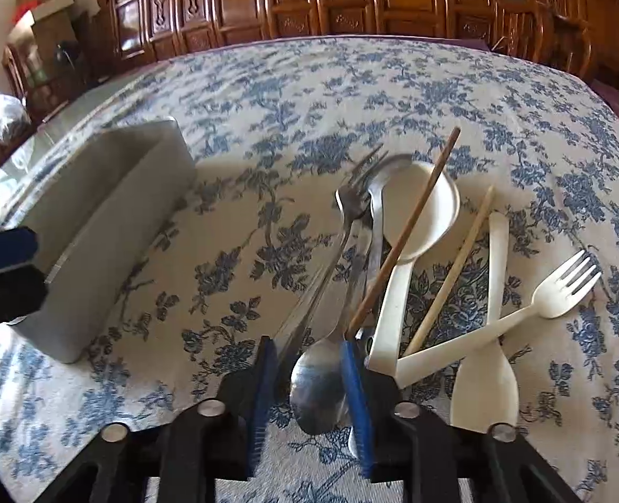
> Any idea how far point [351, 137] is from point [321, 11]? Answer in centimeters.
111.8 centimeters
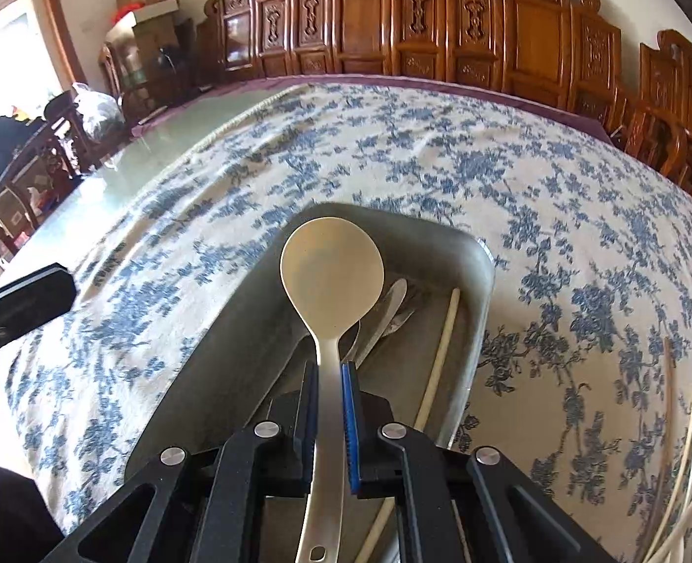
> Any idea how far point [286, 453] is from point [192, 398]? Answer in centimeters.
8.6 centimeters
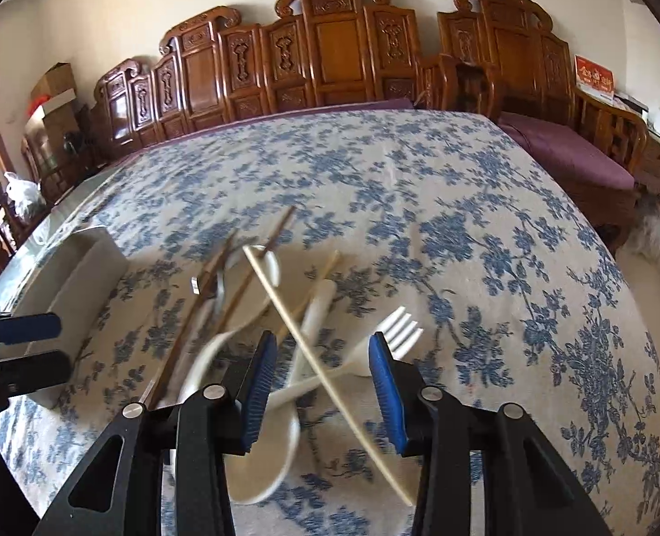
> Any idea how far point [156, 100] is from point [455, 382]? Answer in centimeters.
178.7 centimeters
